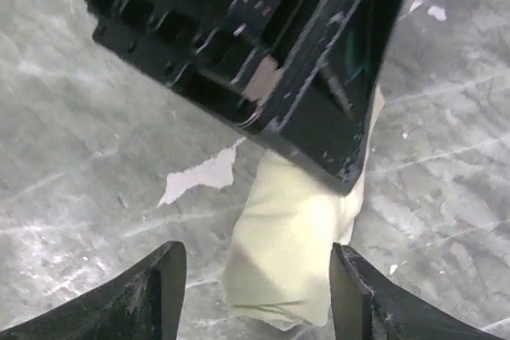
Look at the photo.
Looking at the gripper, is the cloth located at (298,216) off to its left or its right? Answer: right
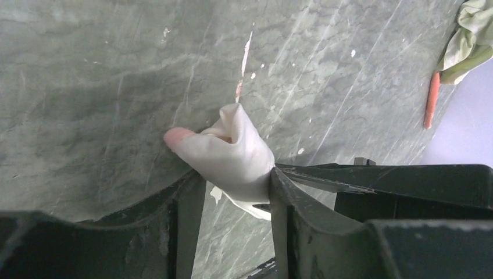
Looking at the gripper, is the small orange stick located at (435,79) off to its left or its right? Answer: right
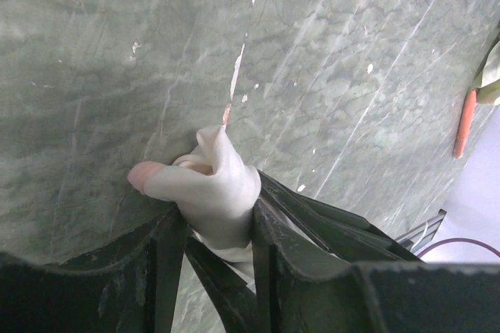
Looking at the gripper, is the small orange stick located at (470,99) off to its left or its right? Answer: right
